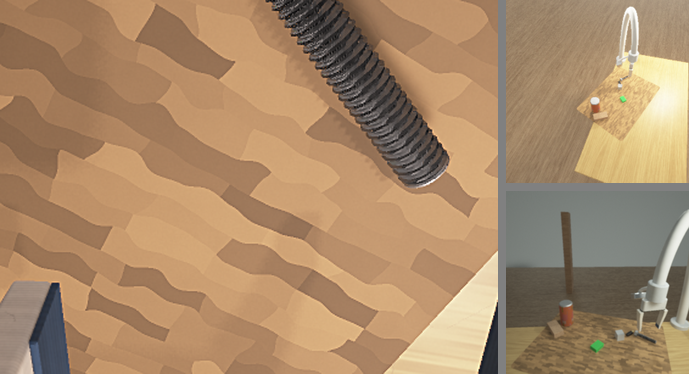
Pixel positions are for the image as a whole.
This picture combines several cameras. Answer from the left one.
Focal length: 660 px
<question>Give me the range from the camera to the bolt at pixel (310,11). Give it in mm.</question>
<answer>164 mm</answer>
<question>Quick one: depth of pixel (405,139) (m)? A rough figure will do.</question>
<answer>0.18 m</answer>
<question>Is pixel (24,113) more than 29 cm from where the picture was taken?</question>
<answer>no</answer>
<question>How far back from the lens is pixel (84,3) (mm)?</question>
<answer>183 mm</answer>
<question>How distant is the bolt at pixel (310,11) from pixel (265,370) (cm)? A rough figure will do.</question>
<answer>14 cm</answer>
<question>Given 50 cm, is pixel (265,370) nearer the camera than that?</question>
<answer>yes</answer>
